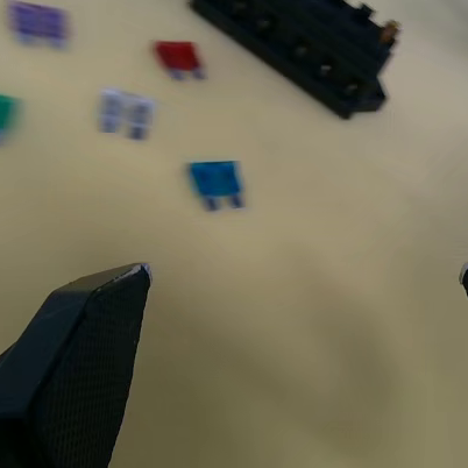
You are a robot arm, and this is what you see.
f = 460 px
Jaw opening for the blue fuse?
=> Approximately 0.018m.
distance from camera to the blue fuse?
=> Approximately 0.168m.
